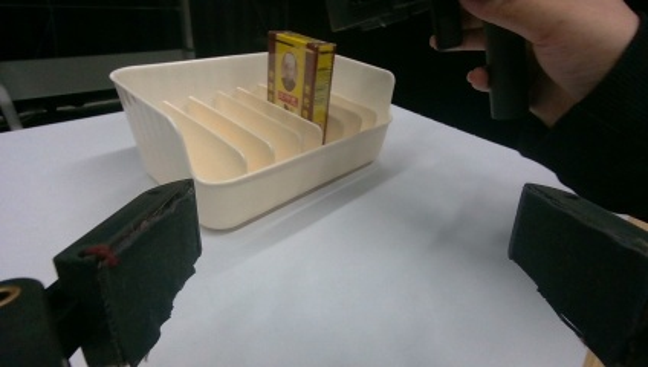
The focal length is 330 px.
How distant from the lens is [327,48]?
0.264 metres

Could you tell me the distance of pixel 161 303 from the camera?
0.228 feet

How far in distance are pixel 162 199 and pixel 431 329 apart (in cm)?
18.4

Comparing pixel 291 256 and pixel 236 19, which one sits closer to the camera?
pixel 291 256

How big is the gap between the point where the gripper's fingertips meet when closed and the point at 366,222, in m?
0.170

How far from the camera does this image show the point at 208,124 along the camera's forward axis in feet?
0.953

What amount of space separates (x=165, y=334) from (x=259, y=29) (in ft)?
7.487

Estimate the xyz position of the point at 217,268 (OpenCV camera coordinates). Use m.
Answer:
(-0.072, 0.057, 0.224)

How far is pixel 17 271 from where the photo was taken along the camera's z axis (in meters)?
0.206

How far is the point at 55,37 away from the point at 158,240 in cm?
194.6

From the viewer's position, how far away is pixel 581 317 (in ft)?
0.224

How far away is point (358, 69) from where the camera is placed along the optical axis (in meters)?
0.368

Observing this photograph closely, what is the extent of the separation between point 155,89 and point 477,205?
0.314 meters

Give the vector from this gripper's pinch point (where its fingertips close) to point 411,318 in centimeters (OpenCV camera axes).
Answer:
(4.5, 7.6, 9.2)

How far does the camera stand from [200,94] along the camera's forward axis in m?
0.318

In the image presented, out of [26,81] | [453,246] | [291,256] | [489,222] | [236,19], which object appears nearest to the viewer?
[291,256]

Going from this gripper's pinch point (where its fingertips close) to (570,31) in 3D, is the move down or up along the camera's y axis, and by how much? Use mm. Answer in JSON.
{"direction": "up", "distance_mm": 91}

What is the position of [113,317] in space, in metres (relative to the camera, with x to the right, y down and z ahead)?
(-0.036, 0.023, 0.056)

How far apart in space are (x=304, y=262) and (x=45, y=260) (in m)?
0.170

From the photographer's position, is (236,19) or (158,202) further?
(236,19)

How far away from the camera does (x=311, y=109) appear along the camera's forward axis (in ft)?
0.932

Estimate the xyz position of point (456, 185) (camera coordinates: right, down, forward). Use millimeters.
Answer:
(138, 2, 346)

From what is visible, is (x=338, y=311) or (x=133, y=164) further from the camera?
(x=133, y=164)

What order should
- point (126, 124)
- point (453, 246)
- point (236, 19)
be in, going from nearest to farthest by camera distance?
1. point (453, 246)
2. point (126, 124)
3. point (236, 19)

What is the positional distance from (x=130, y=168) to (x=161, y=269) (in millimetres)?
288

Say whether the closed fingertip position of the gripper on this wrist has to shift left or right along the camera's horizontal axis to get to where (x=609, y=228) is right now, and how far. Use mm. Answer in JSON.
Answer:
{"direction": "right", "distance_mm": 46}

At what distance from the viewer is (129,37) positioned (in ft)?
5.521
